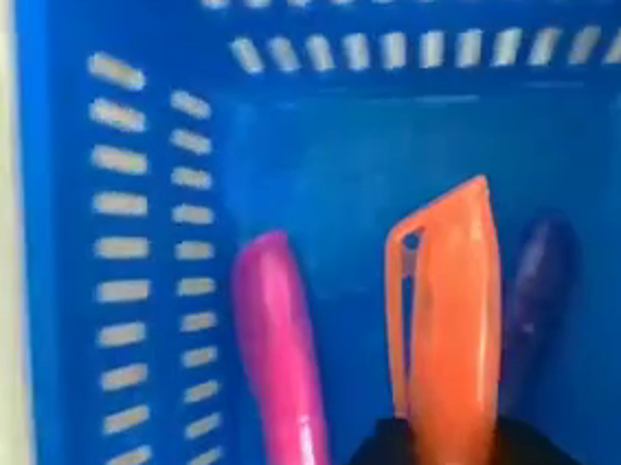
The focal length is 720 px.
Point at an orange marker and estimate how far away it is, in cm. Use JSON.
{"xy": [446, 398], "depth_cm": 9.6}
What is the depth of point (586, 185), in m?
0.15
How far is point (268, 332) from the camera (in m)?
0.14
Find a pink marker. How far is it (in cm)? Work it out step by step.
Location: (271, 303)
Edges: (250, 383), (317, 372)
Size in pixels = √((317 - 250)² + (383 - 372)²) = 68 px
True size ≈ 1.4 cm
Depth = focal length · true size / size in pixels = 720 · 1.4 / 68 = 14.8 cm
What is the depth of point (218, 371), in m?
0.15
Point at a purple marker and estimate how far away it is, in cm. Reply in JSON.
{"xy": [543, 277], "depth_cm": 14.3}
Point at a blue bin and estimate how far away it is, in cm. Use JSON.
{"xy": [284, 77], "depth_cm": 14.2}
